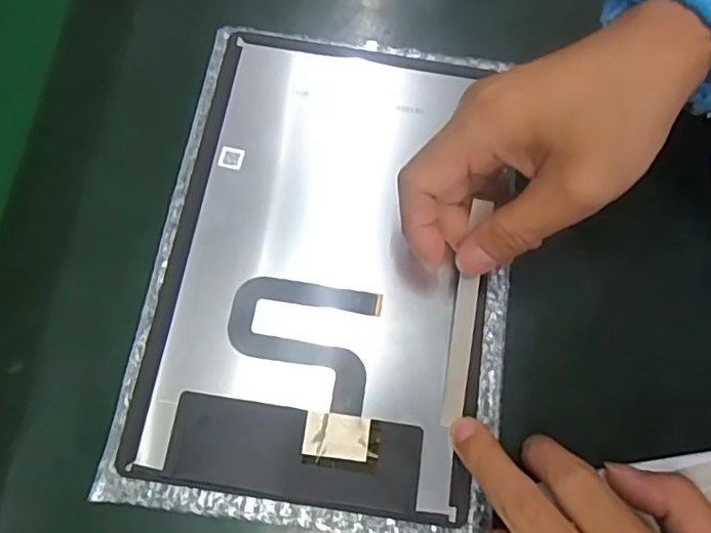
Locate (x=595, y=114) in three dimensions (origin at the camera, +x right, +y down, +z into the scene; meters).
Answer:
(0.096, -0.061, 0.233)

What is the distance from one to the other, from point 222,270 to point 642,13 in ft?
0.74

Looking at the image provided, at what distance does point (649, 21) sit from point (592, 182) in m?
0.07

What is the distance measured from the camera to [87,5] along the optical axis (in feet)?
1.18

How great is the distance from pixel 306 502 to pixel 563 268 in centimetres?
17.9

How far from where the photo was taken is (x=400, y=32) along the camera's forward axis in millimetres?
362

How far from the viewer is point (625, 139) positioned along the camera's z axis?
0.772 feet

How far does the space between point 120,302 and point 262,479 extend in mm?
114

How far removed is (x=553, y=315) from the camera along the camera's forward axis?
308 mm

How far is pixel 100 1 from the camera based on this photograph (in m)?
0.36

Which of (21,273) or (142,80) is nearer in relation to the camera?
(21,273)

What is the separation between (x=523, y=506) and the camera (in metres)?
0.23

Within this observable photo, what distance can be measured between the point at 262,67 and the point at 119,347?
6.91 inches

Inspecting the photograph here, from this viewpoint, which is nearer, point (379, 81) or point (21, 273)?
point (21, 273)

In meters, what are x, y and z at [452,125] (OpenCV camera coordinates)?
(0.041, -0.060, 0.247)

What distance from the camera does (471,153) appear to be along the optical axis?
24.5 cm

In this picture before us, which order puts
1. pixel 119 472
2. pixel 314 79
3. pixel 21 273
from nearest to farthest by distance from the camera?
pixel 119 472
pixel 21 273
pixel 314 79

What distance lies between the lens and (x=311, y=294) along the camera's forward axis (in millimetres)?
295

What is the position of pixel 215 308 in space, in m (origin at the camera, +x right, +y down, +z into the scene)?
(-0.070, 0.021, 0.291)

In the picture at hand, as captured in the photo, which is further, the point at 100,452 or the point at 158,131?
the point at 158,131

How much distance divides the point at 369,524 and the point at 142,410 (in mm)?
119

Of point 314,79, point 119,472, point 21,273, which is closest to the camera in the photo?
point 119,472

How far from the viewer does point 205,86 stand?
0.34 metres
